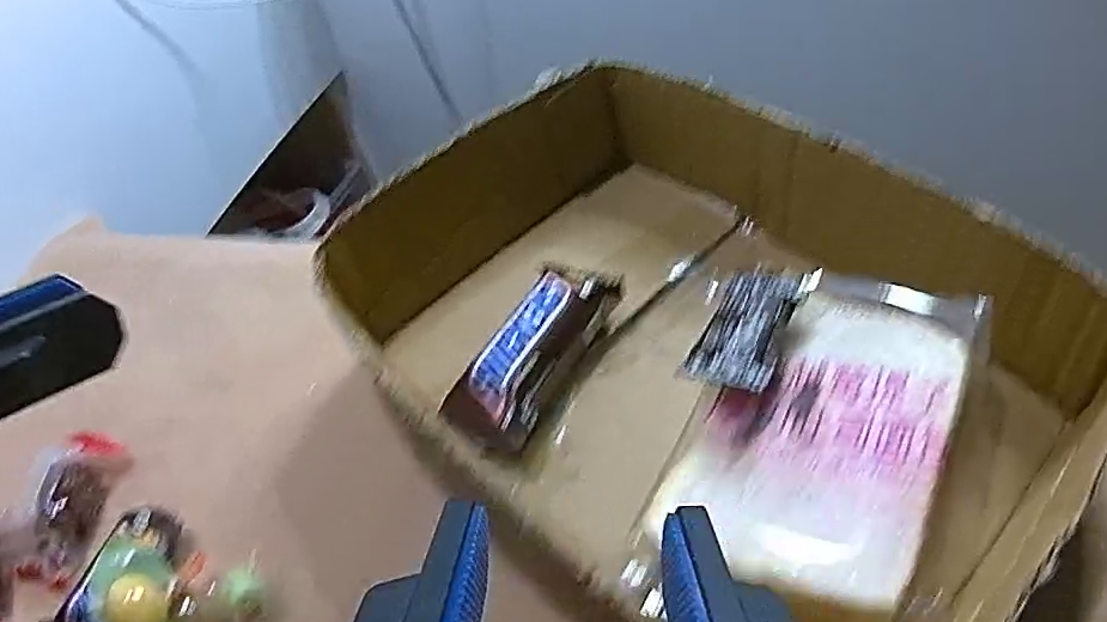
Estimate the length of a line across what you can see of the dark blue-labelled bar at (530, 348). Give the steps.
Actual span ≈ 3.0 cm
Edge pixels: (499, 327), (567, 374)
Span in pixels = √((567 − 499)² + (374 − 327)²) = 83 px
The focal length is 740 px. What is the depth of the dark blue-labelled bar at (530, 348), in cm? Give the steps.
Distance from the camera = focal length × actual span ÷ span in pixels = 740 × 3.0 ÷ 83 = 26.7 cm
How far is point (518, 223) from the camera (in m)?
0.341
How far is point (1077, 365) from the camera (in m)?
0.214
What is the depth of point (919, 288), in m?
0.260
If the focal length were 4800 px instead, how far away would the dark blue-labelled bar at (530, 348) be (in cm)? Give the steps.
Distance from the camera = focal length × actual span ÷ span in pixels = 4800 × 3.0 ÷ 83 = 173.5 cm
